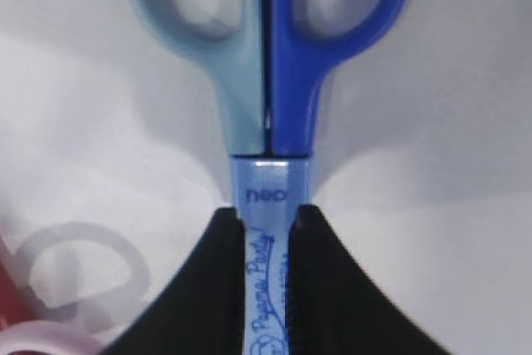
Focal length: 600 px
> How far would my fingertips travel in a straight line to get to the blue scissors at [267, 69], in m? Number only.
0.03
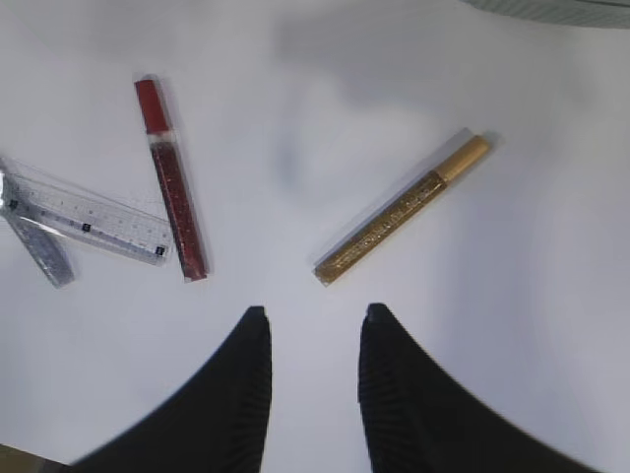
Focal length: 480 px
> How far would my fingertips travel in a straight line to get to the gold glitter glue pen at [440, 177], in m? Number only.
0.19
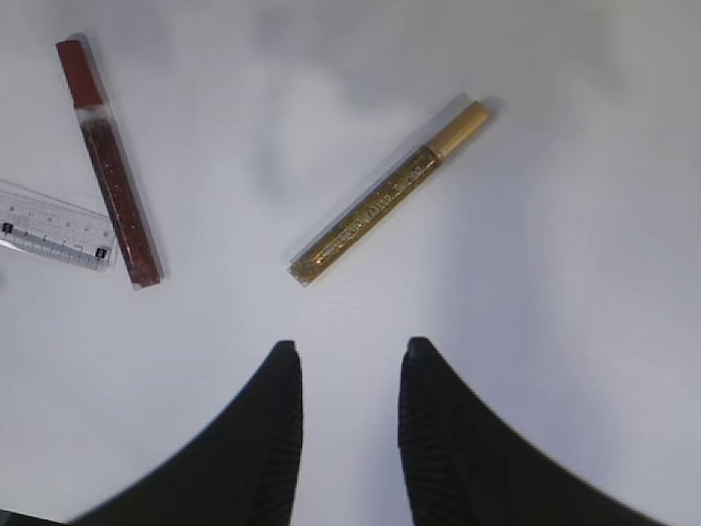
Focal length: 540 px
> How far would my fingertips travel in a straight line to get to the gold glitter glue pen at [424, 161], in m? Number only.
0.17
